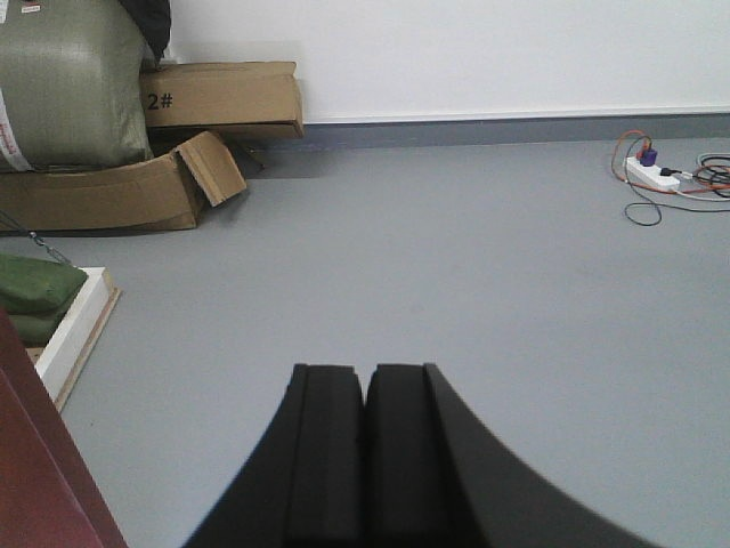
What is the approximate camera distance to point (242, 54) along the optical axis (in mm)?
2075

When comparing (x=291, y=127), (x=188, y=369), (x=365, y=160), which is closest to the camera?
(x=188, y=369)

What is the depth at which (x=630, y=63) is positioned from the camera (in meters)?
2.13

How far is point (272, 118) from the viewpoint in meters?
1.88

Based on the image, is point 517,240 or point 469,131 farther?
point 469,131

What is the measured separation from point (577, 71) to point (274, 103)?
1153 millimetres

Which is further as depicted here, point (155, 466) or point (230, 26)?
point (230, 26)

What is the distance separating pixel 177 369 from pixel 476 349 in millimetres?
721

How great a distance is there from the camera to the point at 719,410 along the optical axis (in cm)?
122.2

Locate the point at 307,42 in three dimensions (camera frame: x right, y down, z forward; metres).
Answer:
(-0.210, -0.769, 2.054)

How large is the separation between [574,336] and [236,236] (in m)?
1.04

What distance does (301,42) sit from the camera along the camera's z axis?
2054mm

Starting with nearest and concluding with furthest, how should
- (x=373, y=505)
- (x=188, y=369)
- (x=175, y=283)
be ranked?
1. (x=373, y=505)
2. (x=188, y=369)
3. (x=175, y=283)

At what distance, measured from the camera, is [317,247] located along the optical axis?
174.5 centimetres

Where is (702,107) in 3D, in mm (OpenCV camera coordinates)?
(1326, -579, 2241)

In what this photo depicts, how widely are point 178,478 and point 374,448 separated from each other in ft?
3.77

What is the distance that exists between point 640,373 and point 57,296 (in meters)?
1.38

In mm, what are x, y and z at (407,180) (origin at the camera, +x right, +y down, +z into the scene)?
(157, -272, 2077)

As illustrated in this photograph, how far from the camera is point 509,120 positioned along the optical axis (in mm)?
2246

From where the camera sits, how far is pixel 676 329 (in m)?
1.43

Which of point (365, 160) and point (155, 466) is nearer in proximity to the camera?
point (155, 466)

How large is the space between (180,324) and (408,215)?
2.667ft

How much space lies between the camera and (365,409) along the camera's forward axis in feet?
0.40
